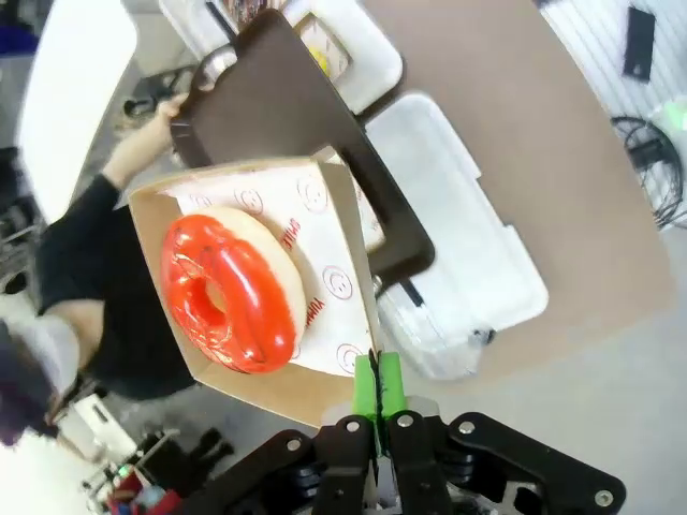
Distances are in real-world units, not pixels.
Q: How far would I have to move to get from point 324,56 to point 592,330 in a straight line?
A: 711 mm
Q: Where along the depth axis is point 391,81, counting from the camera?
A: 590 mm
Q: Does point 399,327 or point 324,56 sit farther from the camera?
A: point 399,327
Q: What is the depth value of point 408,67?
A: 578 mm
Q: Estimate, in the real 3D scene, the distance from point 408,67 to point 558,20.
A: 348 mm
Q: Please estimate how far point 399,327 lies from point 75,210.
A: 678 mm
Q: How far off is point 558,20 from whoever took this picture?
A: 563 mm
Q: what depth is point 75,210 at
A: 631 mm
